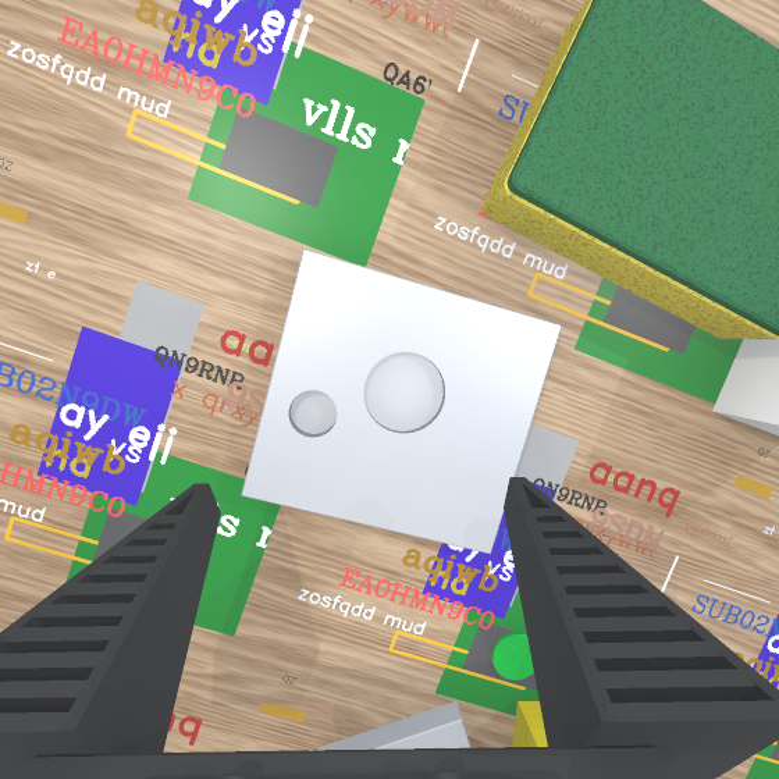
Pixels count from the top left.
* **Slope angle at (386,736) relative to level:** 89°
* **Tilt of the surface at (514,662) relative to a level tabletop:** 0°
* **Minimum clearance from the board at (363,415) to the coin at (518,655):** 43 millimeters
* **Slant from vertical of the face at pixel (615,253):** 0°
